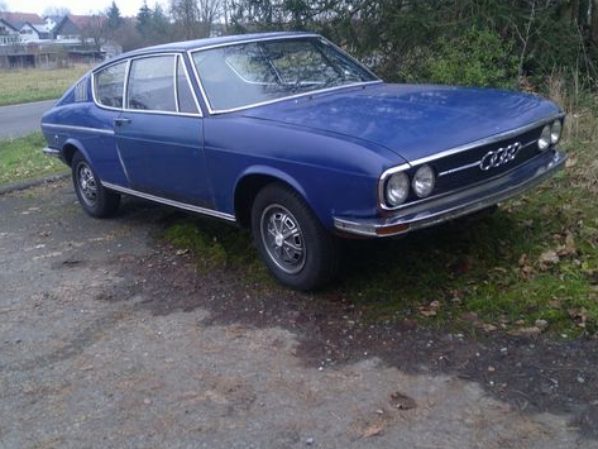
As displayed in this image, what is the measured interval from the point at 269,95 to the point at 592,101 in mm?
4260

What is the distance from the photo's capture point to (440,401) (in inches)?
123

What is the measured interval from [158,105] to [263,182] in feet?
4.58

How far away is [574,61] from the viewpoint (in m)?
8.65

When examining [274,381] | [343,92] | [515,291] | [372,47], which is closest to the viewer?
[274,381]

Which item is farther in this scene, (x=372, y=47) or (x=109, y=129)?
(x=372, y=47)

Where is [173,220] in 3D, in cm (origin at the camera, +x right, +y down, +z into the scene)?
(-119, -4, 631)

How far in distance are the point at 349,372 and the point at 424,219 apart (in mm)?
921

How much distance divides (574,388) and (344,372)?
109cm

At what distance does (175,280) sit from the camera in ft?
16.1

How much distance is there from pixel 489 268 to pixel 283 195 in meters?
1.46

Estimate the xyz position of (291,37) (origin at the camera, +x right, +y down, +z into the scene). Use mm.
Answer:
(-64, -1584, 5599)

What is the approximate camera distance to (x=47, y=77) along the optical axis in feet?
127

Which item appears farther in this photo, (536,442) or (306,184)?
(306,184)

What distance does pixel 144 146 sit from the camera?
209 inches

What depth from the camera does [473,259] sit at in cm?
457

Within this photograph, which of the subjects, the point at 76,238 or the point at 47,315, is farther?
the point at 76,238

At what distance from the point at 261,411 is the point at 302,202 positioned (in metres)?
1.37

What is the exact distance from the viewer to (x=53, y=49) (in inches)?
2766

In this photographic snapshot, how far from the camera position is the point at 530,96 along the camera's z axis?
4760mm

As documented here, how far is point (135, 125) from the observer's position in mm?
5393

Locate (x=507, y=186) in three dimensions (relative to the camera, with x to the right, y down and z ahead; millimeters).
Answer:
(1271, -233, 4094)

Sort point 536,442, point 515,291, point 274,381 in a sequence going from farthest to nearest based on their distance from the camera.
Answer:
1. point 515,291
2. point 274,381
3. point 536,442
